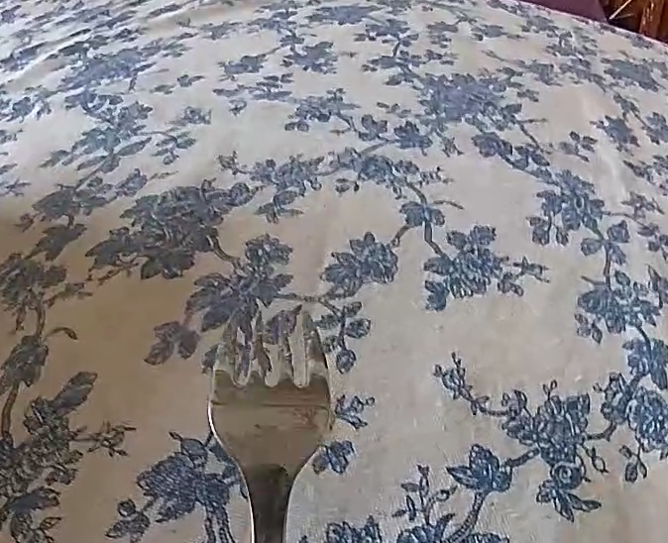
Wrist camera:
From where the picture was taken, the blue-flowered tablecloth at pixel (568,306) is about 21.3 cm away.
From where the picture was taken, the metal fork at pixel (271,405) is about 12.9 cm away.
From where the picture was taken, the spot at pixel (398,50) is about 40.3 cm away.
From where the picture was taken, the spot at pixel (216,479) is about 15.4 cm away.
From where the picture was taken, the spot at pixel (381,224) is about 24.3 cm away.
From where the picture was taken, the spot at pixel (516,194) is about 26.7 cm away.
